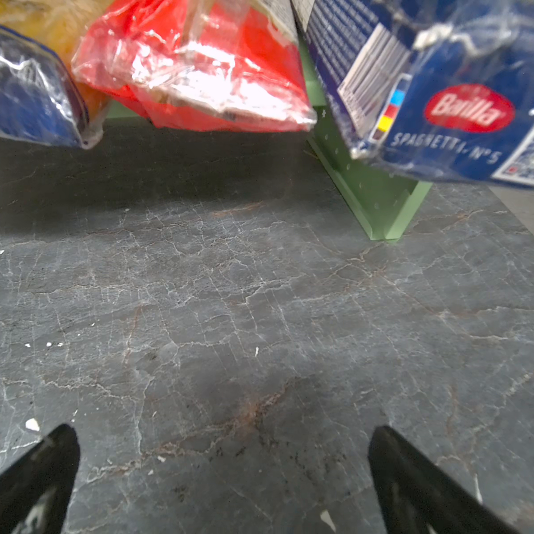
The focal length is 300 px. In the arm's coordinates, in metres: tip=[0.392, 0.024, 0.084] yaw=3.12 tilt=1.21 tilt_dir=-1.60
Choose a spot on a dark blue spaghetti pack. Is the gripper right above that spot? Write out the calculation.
Dark blue spaghetti pack: at (474, 110)
Spot straight below the gripper: (219, 484)
Error right in the picture ≈ 0.069 m
Error up in the picture ≈ 0.058 m
Picture right, in the arm's axes = (cos(yaw), sin(yaw)) = (cos(3.12), sin(3.12)) = (-1.000, 0.022)
Picture up, in the arm's axes = (-sin(yaw), cos(yaw)) = (-0.022, -1.000)
Move = error right × picture right + error up × picture up = 0.069 × (-1.000, 0.022) + 0.058 × (-0.022, -1.000) = (-0.070, -0.056) m
Goal = tip + move = (0.392, 0.024) + (-0.070, -0.056) = (0.322, -0.032) m
Distance to move = √((-0.070)² + (-0.056)²) = 0.090 m
Lined up (within 0.02 m)? 0.090 ≥ 0.02, so no
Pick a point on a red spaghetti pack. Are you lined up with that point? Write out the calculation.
Red spaghetti pack: at (187, 69)
Spot straight below the gripper: (219, 484)
Error right in the picture ≈ -0.013 m
Error up in the picture ≈ 0.087 m
Picture right, in the arm's axes = (cos(yaw), sin(yaw)) = (cos(3.12), sin(3.12)) = (-1.000, 0.022)
Picture up, in the arm's axes = (-sin(yaw), cos(yaw)) = (-0.022, -1.000)
Move = error right × picture right + error up × picture up = -0.013 × (-1.000, 0.022) + 0.087 × (-0.022, -1.000) = (0.011, -0.087) m
Goal = tip + move = (0.392, 0.024) + (0.011, -0.087) = (0.403, -0.063) m
Distance to move = √(0.011² + (-0.087)²) = 0.088 m
Lined up (within 0.02 m)? 0.088 ≥ 0.02, so no
